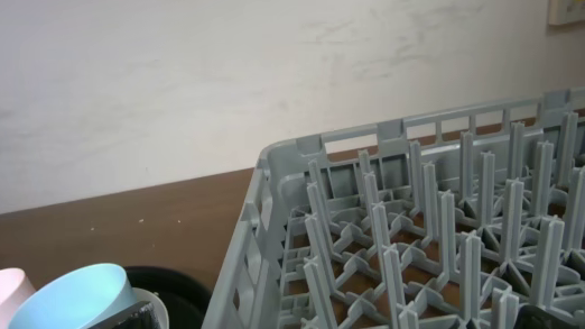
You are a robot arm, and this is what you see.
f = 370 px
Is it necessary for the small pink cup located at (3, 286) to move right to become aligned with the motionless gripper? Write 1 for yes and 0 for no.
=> 1
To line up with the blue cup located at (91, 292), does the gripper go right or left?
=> left
